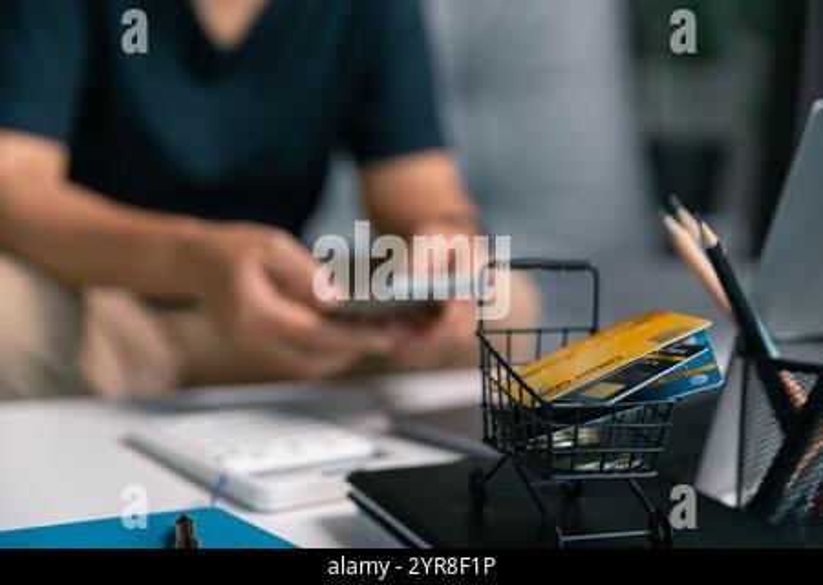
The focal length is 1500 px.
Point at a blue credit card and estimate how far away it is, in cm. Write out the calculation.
Location: (686, 377)
Endpoints: (631, 399), (716, 359)
Size in pixels = √((716 − 631)² + (399 − 359)²) = 94 px
Actual size ≈ 3.8 cm
Depth = focal length × actual size ÷ size in pixels = 1500 × 3.8 ÷ 94 = 60.6 cm
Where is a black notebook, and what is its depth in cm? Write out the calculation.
Location: (518, 518)
Endpoints: (353, 499), (800, 543)
Size in pixels = √((800 − 353)² + (543 − 499)²) = 449 px
Actual size ≈ 19.7 cm
Depth = focal length × actual size ÷ size in pixels = 1500 × 19.7 ÷ 449 = 65.8 cm
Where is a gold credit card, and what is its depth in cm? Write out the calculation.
Location: (604, 353)
Endpoints: (513, 390), (703, 319)
Size in pixels = √((703 − 513)² + (390 − 319)²) = 203 px
Actual size ≈ 8.6 cm
Depth = focal length × actual size ÷ size in pixels = 1500 × 8.6 ÷ 203 = 63.5 cm
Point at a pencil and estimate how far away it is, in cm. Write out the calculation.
Location: (747, 313)
Endpoints: (701, 223), (798, 408)
Size in pixels = √((798 − 701)² + (408 − 223)²) = 209 px
Actual size ≈ 9.4 cm
Depth = focal length × actual size ÷ size in pixels = 1500 × 9.4 ÷ 209 = 67.5 cm
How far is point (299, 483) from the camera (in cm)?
73.3
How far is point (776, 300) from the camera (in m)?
0.74
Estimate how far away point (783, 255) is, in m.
0.72
